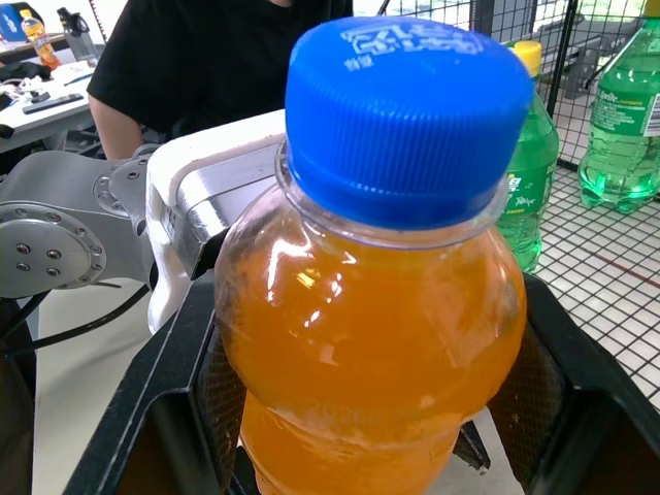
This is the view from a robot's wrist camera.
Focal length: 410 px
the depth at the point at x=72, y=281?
20.9 cm.
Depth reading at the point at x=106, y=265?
20.6 cm.
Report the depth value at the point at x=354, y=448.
6.8 cm.
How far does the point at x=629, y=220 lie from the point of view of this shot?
32.9 cm.
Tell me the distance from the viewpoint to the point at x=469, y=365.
6.0 cm.
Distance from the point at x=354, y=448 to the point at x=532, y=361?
3.3 cm.
